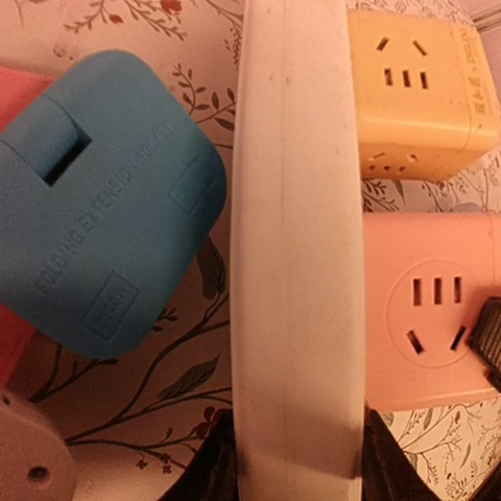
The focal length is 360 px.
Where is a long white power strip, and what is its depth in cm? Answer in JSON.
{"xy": [296, 224], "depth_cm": 7.7}
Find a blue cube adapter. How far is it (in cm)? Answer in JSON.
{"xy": [97, 195], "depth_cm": 6.9}
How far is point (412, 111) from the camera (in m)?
0.11
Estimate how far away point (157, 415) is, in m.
0.11
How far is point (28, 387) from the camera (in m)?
0.09
